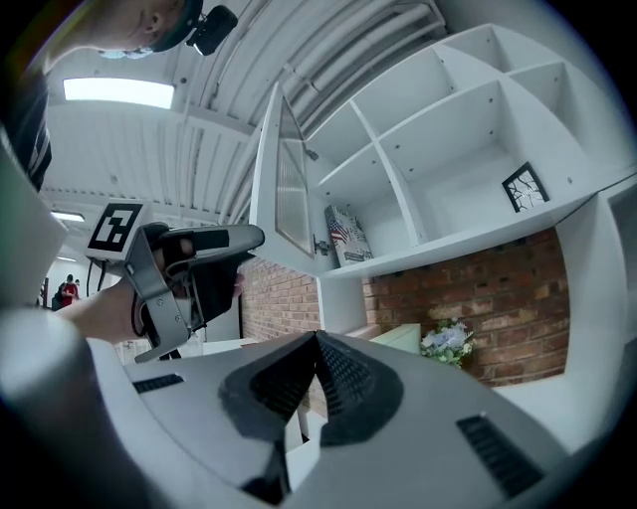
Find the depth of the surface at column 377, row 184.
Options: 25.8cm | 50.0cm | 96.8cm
50.0cm
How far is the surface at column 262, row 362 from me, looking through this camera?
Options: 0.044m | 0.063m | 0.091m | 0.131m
0.063m
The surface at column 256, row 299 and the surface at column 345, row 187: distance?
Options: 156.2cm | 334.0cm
156.2cm
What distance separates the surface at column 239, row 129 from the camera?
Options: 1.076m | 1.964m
1.076m
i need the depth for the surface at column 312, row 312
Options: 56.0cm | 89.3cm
89.3cm
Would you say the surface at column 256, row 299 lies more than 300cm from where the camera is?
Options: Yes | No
No
